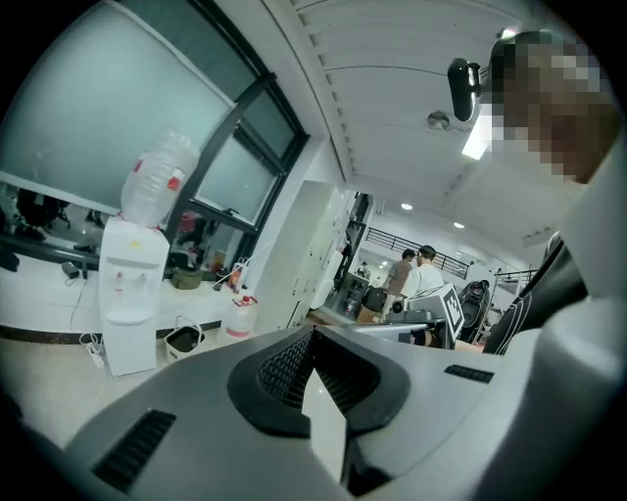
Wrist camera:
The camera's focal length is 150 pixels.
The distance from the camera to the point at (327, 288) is 2.51 metres.
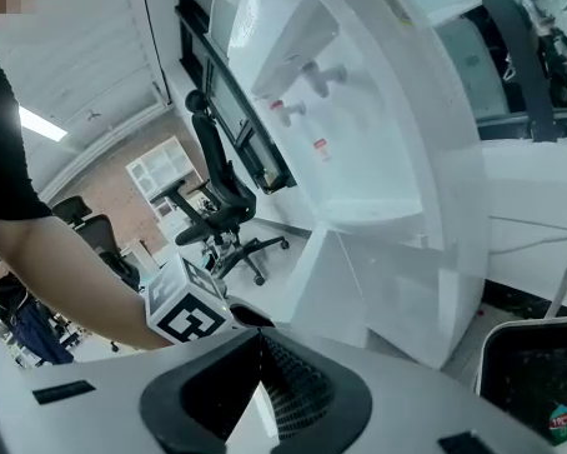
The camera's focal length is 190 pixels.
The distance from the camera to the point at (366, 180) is 0.30 metres.
